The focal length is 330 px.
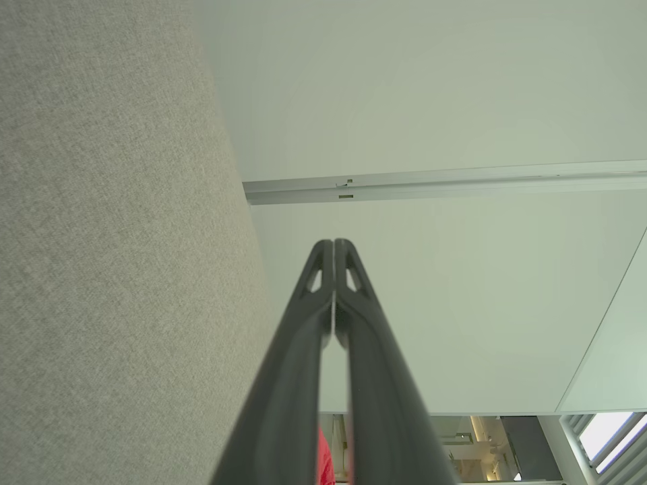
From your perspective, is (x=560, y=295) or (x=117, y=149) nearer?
(x=117, y=149)

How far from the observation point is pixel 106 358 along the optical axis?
0.576ft

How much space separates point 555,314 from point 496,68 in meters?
0.655

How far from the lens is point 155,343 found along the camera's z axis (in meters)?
0.216

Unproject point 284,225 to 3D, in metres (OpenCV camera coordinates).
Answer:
(-0.095, -0.041, 0.812)

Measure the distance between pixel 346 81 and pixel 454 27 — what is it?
0.201 meters

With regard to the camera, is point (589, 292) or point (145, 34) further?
point (589, 292)

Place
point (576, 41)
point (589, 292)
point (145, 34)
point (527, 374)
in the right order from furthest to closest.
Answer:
1. point (527, 374)
2. point (589, 292)
3. point (576, 41)
4. point (145, 34)

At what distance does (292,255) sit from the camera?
86.7 centimetres

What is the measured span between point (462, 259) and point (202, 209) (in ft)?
2.281

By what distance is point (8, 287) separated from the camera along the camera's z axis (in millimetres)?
125

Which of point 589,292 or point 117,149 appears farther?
point 589,292

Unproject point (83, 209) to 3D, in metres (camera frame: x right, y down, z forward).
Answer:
(-0.120, -0.017, 0.161)

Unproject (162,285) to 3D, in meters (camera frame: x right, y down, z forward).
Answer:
(-0.110, 0.029, 0.224)

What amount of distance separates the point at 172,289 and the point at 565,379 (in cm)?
119.8

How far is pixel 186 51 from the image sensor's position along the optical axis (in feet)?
0.881

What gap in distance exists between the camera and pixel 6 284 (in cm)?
12.4

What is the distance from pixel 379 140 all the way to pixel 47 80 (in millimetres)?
597

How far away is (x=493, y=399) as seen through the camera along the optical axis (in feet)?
3.523

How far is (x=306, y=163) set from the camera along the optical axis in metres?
0.708

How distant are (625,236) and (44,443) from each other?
1000mm

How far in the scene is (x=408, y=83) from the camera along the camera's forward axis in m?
0.599

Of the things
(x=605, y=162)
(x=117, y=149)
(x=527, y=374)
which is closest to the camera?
(x=117, y=149)
